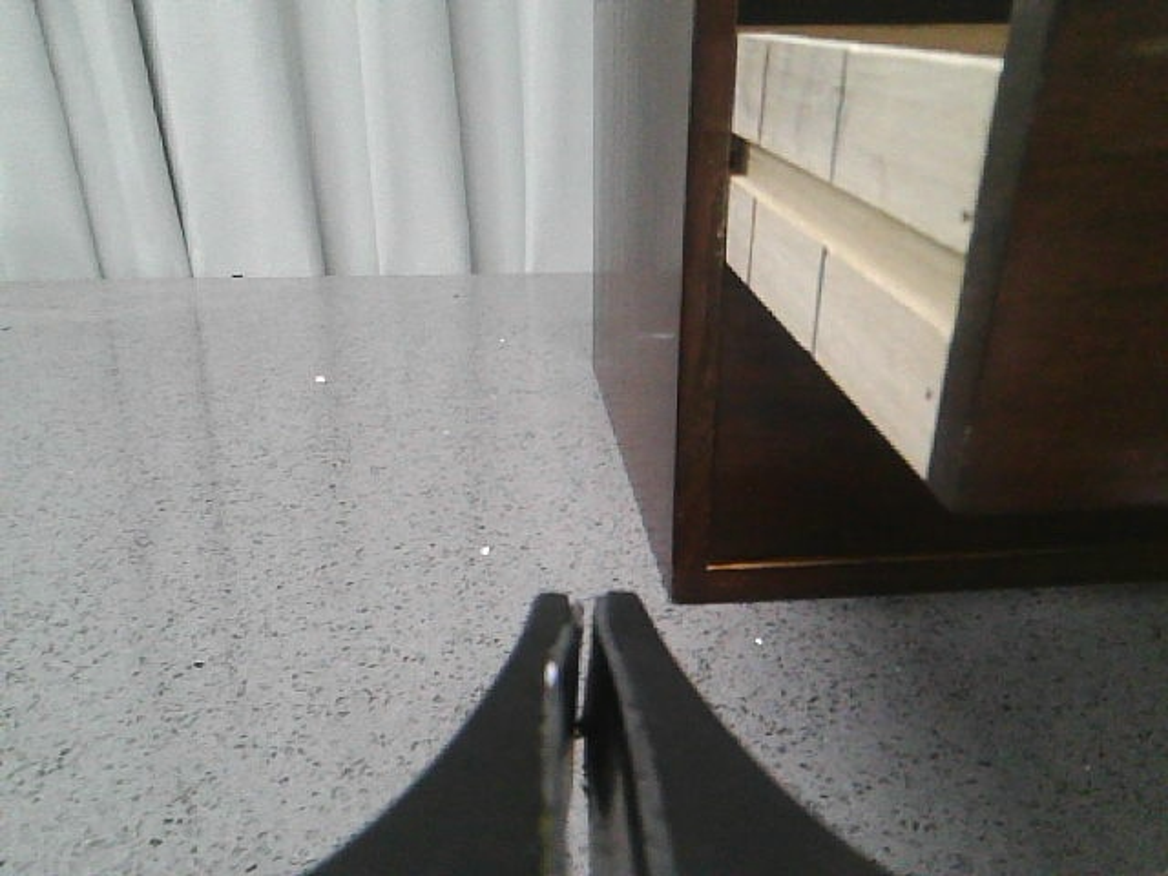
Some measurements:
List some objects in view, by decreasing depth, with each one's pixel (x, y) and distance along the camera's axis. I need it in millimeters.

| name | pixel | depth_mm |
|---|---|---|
| white curtain | [139, 137] | 704 |
| brown wooden cabinet | [752, 475] | 291 |

